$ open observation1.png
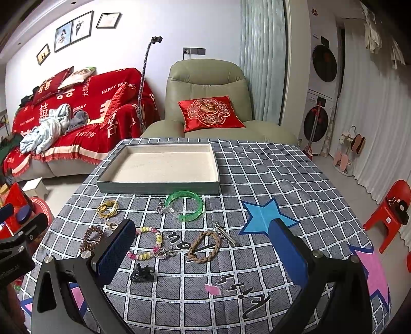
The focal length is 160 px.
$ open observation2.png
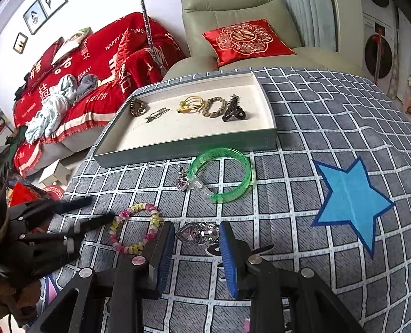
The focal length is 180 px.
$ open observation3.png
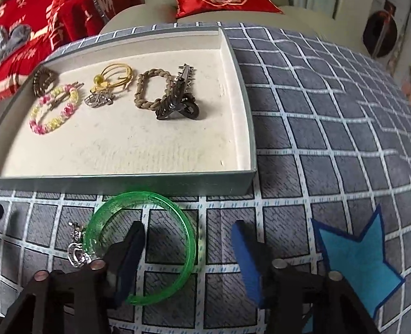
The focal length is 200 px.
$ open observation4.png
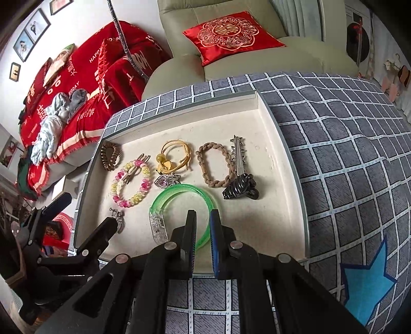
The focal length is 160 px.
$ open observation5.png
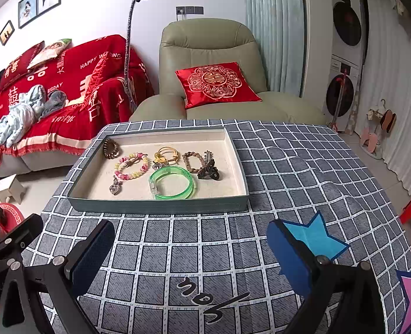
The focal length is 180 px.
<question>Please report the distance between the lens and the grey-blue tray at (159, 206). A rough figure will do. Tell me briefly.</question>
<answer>Roughly 242 millimeters from the viewpoint.</answer>
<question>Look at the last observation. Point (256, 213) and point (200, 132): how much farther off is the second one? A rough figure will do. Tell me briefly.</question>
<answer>by 148 millimeters</answer>
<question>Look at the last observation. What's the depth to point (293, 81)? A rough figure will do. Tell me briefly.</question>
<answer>The camera is 1042 millimeters from point (293, 81).</answer>
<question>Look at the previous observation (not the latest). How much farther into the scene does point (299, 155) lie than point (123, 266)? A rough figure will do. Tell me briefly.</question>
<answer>Around 103 millimeters, I think.</answer>
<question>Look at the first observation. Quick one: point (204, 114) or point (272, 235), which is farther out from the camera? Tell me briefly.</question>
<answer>Point (204, 114) is the more distant one.</answer>
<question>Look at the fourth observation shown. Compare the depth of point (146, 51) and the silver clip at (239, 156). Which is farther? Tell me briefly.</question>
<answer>I'd go with point (146, 51).</answer>
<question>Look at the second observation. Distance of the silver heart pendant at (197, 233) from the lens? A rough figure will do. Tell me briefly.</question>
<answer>Its depth is about 173 millimeters.</answer>
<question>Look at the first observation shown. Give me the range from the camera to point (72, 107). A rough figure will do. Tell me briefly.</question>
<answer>Somewhere near 1194 millimeters.</answer>
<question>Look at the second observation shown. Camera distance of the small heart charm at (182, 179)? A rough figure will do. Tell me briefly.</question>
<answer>Close to 223 millimeters.</answer>
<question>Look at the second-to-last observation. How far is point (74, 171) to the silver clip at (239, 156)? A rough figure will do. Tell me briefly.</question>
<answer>About 1836 millimeters apart.</answer>
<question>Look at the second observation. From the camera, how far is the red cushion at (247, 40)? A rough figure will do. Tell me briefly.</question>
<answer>About 741 millimeters from the camera.</answer>
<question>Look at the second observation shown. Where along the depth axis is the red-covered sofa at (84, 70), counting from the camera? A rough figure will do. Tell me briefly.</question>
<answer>Roughly 1211 millimeters.</answer>
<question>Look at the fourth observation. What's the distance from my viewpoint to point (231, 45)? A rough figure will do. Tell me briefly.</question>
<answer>Looks like 513 millimeters.</answer>
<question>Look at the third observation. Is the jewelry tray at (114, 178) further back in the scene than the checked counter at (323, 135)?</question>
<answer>No.</answer>
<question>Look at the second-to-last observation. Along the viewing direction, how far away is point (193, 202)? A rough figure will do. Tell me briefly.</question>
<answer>Depth: 173 millimeters.</answer>
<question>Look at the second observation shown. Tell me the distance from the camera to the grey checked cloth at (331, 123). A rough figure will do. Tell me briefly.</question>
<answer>Roughly 233 millimeters from the viewpoint.</answer>
